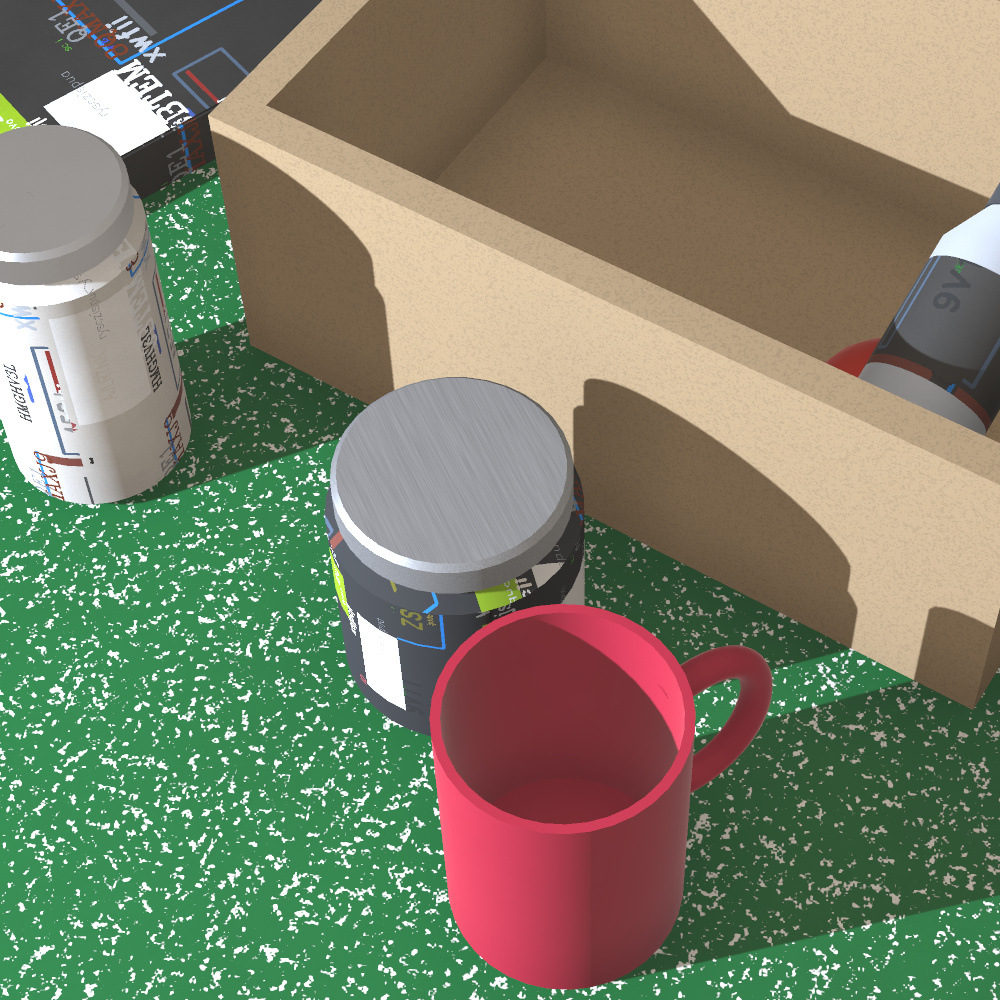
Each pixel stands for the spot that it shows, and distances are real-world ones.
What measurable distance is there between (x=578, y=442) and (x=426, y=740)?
114 mm

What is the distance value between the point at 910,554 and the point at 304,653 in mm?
209

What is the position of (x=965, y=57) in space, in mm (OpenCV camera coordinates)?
(165, -157, 823)

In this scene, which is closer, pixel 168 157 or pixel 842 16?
pixel 842 16

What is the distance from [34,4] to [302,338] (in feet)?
0.69

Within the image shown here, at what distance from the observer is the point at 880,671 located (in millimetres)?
780

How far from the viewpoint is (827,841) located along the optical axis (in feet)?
2.44

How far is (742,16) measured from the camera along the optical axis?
87.2 cm

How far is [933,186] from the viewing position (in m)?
0.88

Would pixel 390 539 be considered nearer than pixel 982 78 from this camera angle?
Yes

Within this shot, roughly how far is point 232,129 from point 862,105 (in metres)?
0.25

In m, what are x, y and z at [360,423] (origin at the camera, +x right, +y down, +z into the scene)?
(-0.043, -0.024, 0.721)

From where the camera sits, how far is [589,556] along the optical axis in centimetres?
81.1

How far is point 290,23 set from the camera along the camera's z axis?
936mm

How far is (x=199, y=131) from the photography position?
91.3 centimetres

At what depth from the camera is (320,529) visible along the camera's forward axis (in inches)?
32.34
